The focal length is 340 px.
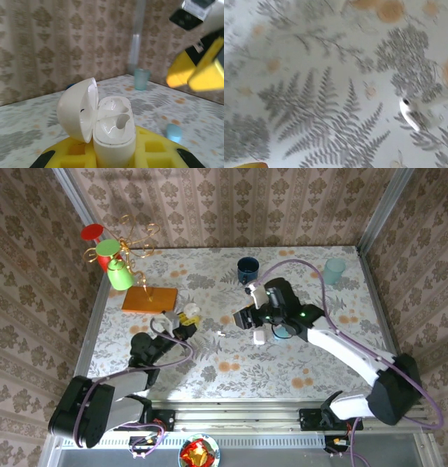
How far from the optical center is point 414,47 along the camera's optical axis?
1.060 feet

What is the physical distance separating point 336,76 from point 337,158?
0.082 metres

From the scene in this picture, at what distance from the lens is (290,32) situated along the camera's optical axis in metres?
0.398

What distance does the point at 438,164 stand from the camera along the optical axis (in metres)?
0.281

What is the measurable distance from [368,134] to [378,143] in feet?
0.043

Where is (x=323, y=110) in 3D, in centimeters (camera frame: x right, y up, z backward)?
(-1.2, -2.6, -34.5)

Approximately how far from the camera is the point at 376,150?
307mm

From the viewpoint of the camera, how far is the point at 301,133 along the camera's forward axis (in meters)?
0.347

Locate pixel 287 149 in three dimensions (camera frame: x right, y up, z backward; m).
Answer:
(-0.048, -0.064, -0.348)

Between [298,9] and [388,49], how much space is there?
132 millimetres

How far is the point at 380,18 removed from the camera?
35.0 cm

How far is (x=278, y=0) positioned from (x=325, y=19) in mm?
80

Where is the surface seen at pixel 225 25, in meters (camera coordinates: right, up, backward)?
(-0.143, 0.076, -0.448)

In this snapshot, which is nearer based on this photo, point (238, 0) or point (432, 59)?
point (432, 59)

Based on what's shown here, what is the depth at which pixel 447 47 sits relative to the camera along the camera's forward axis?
0.308 meters

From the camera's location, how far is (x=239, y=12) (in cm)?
44.6

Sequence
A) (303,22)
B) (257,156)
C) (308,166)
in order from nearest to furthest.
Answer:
(308,166), (257,156), (303,22)

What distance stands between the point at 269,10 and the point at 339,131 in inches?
7.42

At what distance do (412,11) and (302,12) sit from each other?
0.134m

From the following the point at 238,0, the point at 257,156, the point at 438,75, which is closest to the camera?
the point at 438,75

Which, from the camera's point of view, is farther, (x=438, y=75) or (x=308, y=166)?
(x=308, y=166)

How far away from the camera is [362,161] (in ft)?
1.017

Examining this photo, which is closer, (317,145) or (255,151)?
(317,145)
